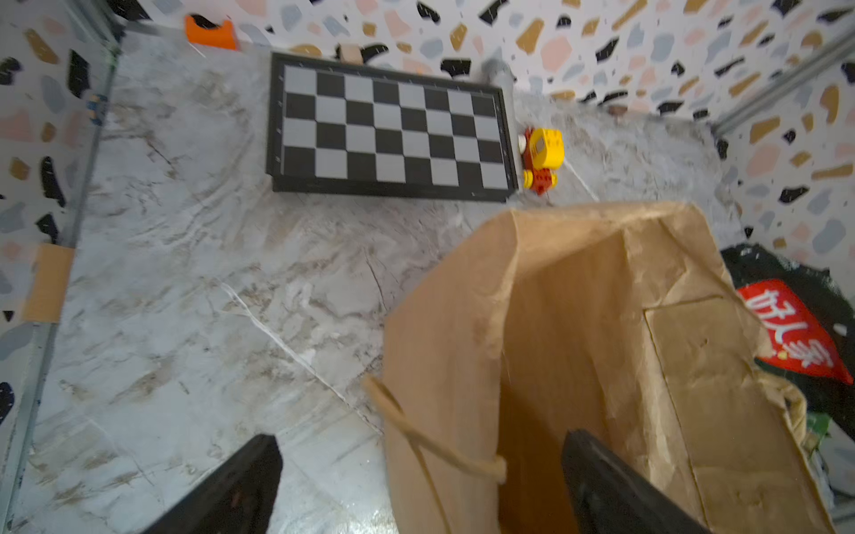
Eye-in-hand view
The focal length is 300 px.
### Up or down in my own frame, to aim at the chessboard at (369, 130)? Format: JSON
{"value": "up"}

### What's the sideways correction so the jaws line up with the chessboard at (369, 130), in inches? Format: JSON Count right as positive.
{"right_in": -2.9}

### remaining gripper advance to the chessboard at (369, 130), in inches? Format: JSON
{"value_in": 15.6}

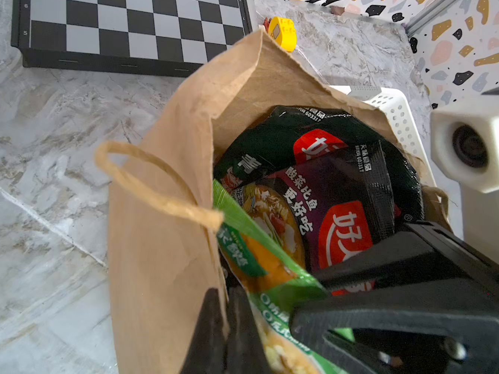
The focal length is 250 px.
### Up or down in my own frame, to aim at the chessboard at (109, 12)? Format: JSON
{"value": "up"}

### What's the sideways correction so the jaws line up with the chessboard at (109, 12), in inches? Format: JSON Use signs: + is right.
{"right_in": -6.8}

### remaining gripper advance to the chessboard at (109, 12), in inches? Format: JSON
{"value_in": 13.9}

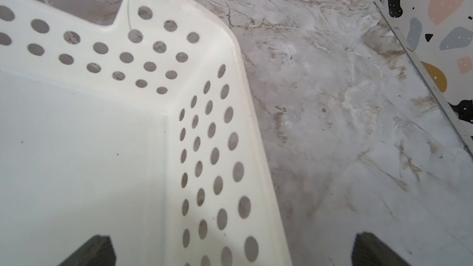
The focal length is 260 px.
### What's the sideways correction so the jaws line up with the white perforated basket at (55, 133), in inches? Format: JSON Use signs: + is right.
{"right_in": -4.4}

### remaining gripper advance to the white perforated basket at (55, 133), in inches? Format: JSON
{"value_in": 2.7}

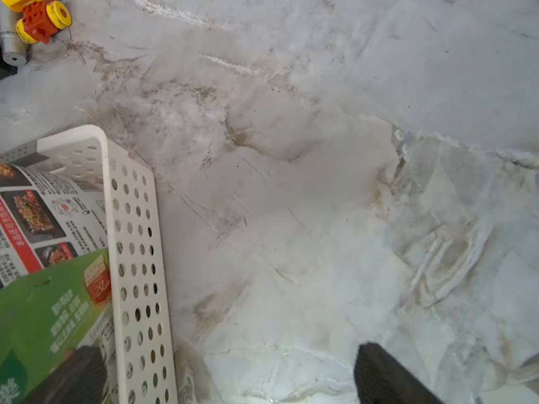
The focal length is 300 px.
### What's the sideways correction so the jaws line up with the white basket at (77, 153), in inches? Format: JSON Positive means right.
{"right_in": -5.0}

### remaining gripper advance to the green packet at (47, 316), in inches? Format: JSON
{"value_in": 1.5}

